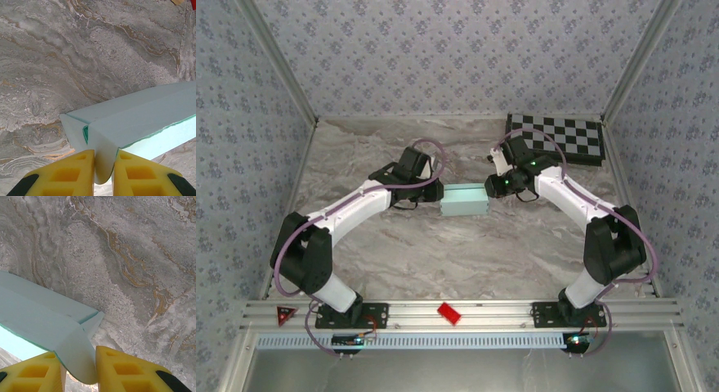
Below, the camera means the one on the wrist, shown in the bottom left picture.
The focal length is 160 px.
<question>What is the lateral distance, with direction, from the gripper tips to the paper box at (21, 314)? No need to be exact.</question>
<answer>Left: 4 centimeters.</answer>
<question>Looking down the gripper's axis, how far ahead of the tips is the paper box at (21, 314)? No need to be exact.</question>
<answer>Approx. 2 centimeters.</answer>
